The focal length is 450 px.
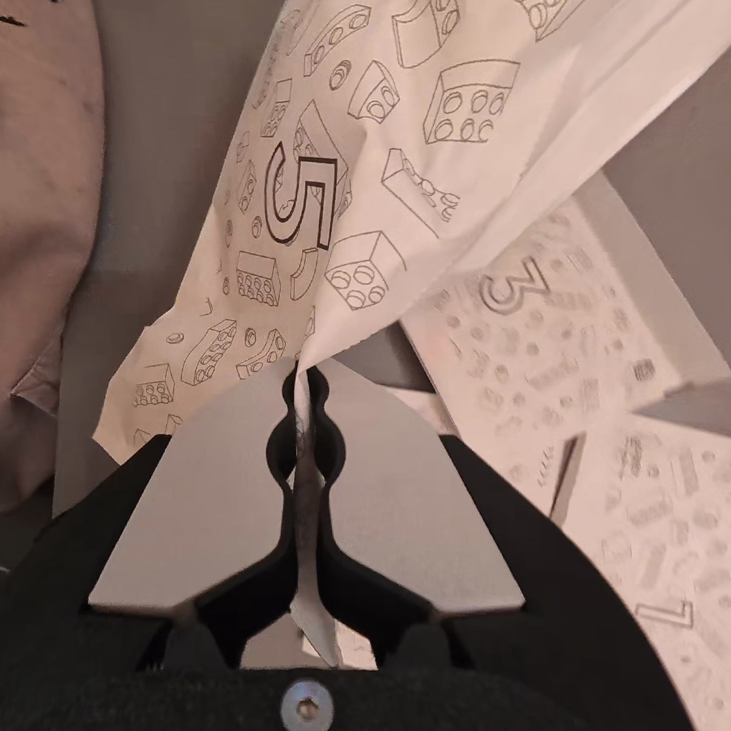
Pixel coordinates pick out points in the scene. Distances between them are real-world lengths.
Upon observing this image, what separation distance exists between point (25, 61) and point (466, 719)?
397 millimetres

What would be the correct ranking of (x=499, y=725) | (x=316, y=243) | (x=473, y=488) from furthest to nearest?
(x=316, y=243) → (x=473, y=488) → (x=499, y=725)

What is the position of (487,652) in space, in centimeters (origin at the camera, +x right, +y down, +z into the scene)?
(1.5, 3.7, 5.9)

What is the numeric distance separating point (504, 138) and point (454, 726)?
0.381 ft

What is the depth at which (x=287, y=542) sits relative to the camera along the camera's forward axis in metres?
0.070

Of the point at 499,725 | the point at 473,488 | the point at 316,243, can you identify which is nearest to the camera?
the point at 499,725

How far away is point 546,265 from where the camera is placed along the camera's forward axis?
1.022 feet

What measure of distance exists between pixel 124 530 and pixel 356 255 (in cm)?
8.0

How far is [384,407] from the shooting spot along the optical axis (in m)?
0.105

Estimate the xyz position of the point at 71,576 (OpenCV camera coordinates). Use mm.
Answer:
(-44, 31, 60)

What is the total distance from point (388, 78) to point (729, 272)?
298 millimetres

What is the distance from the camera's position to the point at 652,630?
0.991 ft

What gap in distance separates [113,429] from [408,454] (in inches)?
6.53

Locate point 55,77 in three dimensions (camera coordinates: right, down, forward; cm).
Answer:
(-21.1, -19.3, 29.3)

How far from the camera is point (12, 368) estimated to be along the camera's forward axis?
30.3 centimetres

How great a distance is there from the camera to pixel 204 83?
0.333 m

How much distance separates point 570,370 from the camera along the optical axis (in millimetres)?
305

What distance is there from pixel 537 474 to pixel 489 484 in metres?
0.235

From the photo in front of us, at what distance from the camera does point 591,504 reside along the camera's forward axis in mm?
302

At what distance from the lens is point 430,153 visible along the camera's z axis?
0.117 m

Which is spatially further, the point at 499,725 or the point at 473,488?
the point at 473,488

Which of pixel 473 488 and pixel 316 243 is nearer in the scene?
pixel 473 488
